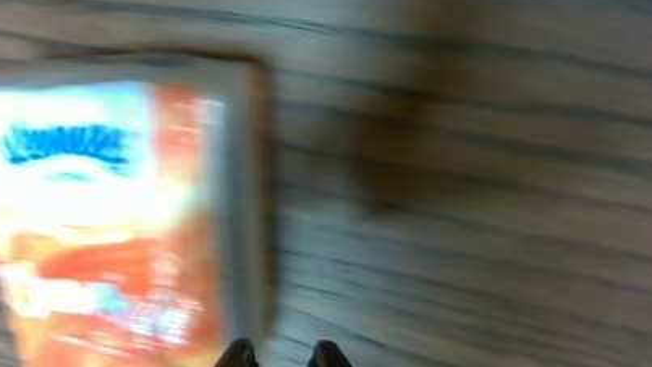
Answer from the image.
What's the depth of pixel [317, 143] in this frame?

About 11.0 cm.

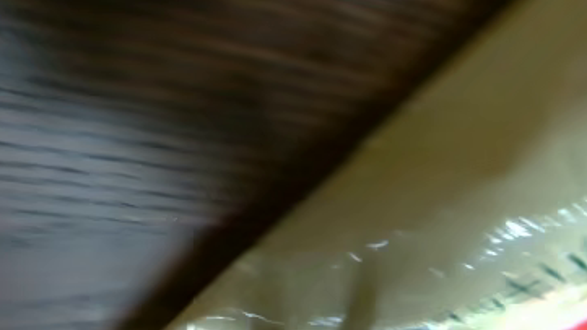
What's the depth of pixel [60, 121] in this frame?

About 7.0 cm.

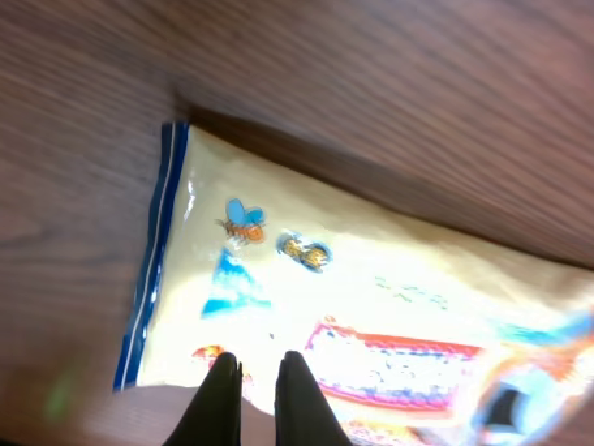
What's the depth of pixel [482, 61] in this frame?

About 14.5 cm.

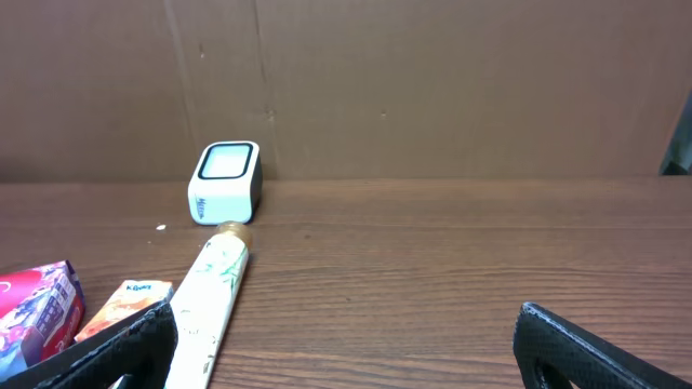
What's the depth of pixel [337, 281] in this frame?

About 39.1 cm.

